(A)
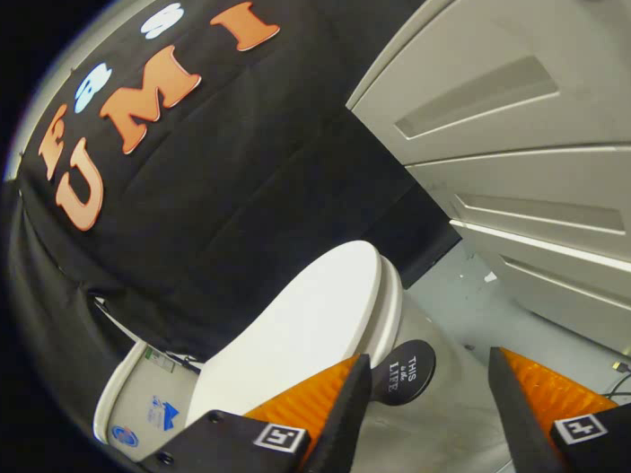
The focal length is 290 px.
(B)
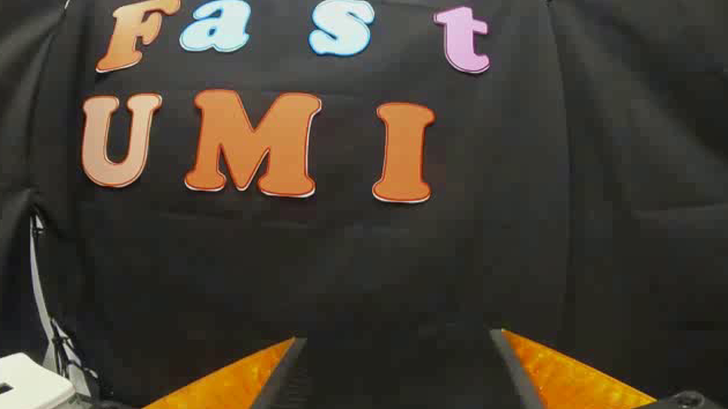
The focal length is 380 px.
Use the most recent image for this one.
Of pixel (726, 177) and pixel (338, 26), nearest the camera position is pixel (726, 177).
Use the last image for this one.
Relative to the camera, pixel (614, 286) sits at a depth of 94.3 centimeters.
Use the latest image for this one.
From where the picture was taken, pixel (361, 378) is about 109.9 centimeters away.
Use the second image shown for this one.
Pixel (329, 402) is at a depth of 109.6 centimeters.
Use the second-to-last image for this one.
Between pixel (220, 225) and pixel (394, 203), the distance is 61.0 centimeters.
